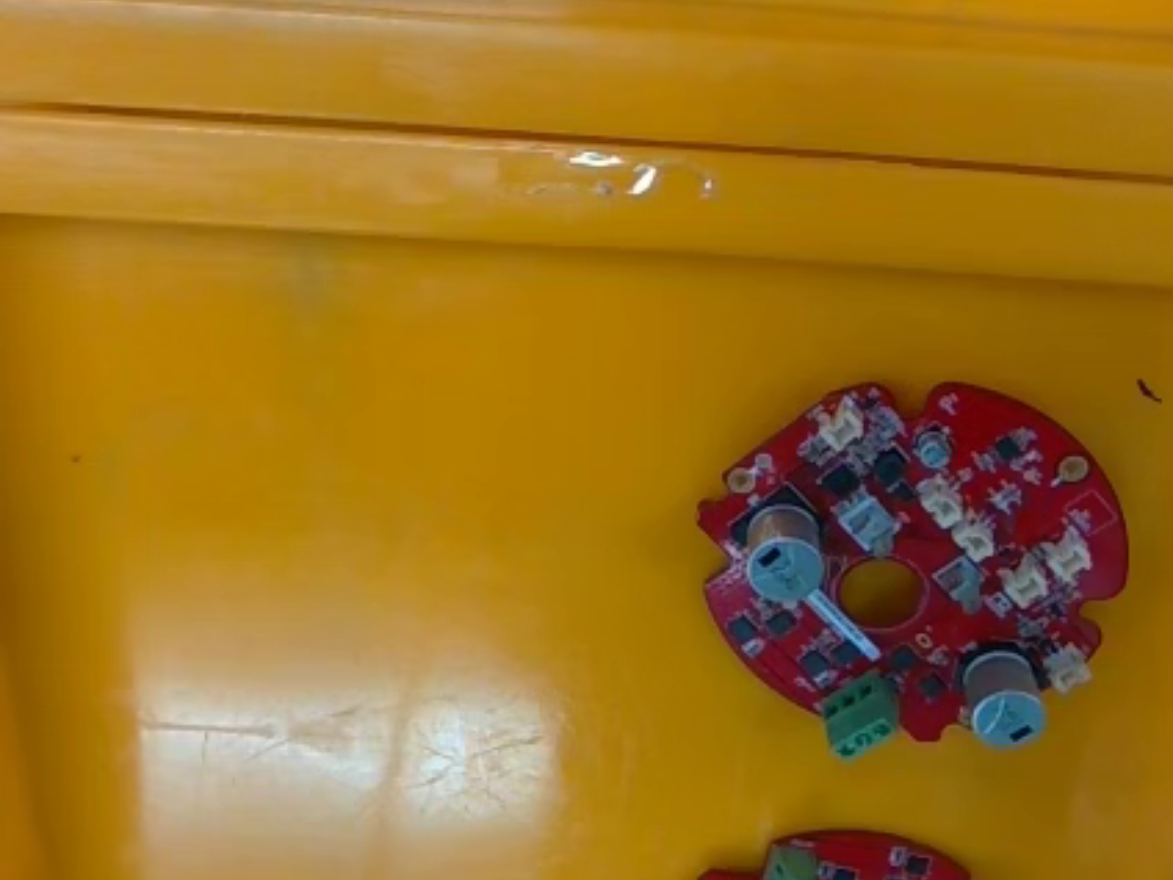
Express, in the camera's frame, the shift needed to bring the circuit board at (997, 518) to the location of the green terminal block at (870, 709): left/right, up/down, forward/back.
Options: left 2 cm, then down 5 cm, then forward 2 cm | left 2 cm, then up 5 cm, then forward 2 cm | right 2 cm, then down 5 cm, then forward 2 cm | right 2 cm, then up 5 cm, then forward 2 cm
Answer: left 2 cm, then down 5 cm, then forward 2 cm
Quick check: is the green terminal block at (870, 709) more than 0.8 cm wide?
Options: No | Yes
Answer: Yes
